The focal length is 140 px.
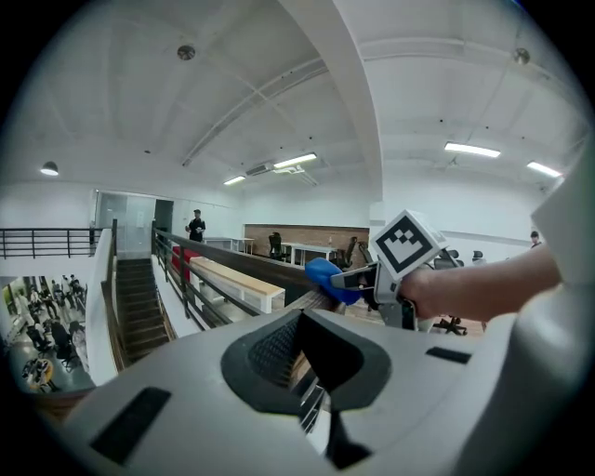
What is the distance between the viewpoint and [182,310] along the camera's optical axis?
132.4 centimetres

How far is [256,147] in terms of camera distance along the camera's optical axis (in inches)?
132.84

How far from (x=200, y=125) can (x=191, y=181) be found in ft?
8.992

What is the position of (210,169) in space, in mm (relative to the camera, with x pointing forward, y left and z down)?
(4626, 3524, -2732)

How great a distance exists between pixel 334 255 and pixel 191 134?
5287mm

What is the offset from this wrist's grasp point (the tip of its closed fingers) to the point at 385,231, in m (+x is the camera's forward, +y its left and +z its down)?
(0.052, -0.100, -0.062)

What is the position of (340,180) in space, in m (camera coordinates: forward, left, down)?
(4.028, -1.239, -1.790)

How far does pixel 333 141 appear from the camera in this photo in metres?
2.912

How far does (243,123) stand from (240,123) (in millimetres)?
65

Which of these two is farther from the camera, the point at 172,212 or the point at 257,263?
the point at 172,212

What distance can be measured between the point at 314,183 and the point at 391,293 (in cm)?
464.1

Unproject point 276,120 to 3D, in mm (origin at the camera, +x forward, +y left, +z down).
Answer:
(2384, 494, -2477)

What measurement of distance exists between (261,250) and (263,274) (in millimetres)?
5580

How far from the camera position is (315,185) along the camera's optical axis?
4.461 meters

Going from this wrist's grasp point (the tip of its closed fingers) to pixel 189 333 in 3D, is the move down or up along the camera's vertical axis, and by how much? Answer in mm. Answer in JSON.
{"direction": "down", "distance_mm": 920}

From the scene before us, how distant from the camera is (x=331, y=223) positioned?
4253 mm

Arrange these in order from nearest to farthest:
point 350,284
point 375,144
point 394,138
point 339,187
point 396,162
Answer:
point 350,284, point 375,144, point 394,138, point 396,162, point 339,187

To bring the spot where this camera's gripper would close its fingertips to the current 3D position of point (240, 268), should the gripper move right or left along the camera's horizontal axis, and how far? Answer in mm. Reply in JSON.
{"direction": "left", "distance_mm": 269}

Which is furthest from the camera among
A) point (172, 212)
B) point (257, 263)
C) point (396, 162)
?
point (172, 212)

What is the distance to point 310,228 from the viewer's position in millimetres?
4639

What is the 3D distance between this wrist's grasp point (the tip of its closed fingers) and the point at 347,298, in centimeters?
17.3

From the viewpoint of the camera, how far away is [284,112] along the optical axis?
2.132 m

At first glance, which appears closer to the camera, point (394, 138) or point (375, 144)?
point (375, 144)

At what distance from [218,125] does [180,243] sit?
283.8 centimetres

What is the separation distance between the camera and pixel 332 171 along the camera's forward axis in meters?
4.126

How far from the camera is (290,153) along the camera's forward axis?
363.2 cm

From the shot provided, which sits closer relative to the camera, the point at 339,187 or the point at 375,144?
the point at 375,144
